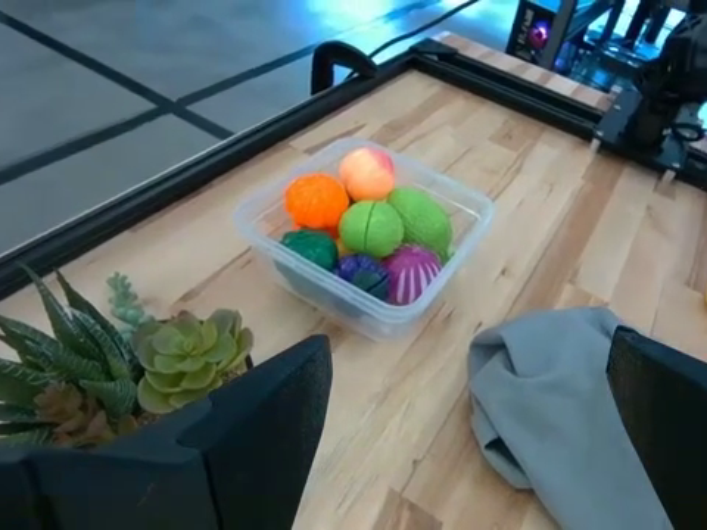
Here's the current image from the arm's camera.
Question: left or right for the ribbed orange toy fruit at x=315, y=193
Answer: left

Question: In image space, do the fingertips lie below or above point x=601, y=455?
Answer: above

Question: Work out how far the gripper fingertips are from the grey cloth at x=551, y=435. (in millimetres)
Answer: 234 mm

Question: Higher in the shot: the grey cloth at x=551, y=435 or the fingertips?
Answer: the fingertips

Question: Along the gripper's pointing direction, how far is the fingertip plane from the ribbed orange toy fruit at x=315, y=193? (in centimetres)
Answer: 28.8 cm

